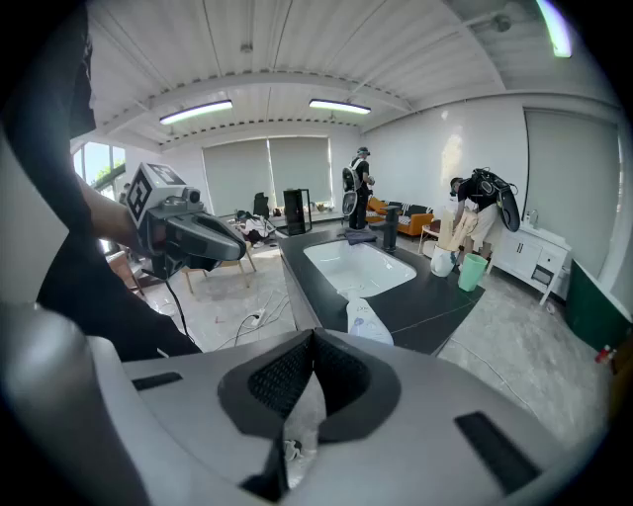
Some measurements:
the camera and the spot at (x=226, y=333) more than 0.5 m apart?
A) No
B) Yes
B)
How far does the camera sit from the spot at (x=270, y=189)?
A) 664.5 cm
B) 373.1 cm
B)
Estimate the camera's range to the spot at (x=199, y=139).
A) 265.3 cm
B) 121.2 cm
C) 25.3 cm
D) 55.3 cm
A)
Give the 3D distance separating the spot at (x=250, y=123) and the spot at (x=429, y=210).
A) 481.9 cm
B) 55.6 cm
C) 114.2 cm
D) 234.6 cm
A)
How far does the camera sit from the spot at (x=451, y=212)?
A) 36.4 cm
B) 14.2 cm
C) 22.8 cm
A)
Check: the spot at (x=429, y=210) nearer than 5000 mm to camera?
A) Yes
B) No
A)
